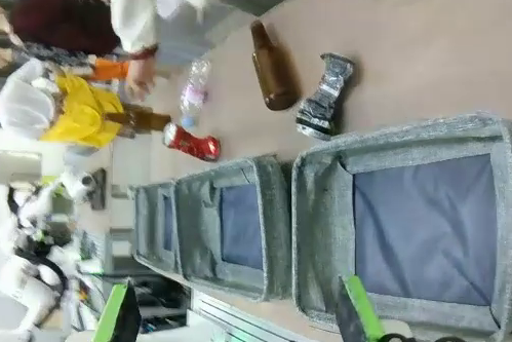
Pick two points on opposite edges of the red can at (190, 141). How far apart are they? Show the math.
Real size ≈ 13.3 cm
Edges: (163, 132), (220, 152)
Size in the image = √((220 - 163)² + (152 - 132)²) = 60 px
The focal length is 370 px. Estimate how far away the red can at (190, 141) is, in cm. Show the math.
Depth = focal length · real size / size in the image = 370 · 13.3 / 60 = 82.0 cm
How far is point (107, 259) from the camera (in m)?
2.26
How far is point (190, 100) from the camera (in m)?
0.88
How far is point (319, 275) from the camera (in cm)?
48.4
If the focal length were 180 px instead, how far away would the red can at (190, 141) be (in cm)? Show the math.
Depth = focal length · real size / size in the image = 180 · 13.3 / 60 = 39.9 cm
